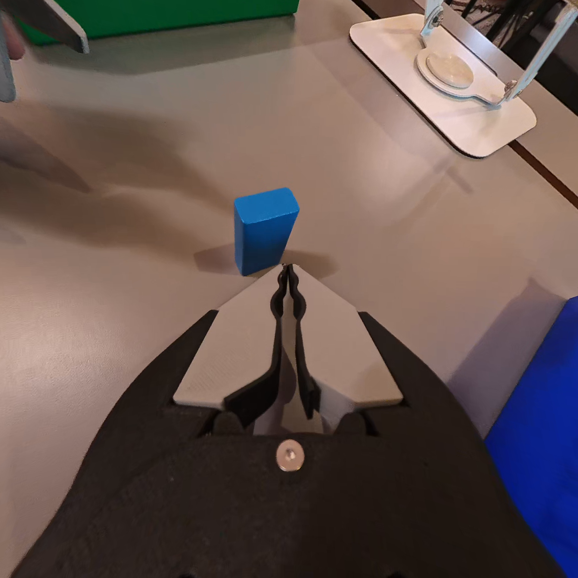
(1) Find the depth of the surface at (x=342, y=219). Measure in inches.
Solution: Approximately 7.8 inches
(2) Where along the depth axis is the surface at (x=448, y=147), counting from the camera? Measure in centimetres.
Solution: Approximately 25.9 centimetres
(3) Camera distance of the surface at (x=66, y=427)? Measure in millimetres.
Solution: Approximately 120 millimetres
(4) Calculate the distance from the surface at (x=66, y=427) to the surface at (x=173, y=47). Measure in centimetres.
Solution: Approximately 31.2 centimetres
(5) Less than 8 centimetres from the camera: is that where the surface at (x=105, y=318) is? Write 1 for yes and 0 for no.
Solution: 0
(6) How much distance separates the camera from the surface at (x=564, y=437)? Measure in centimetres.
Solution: Approximately 12.4 centimetres
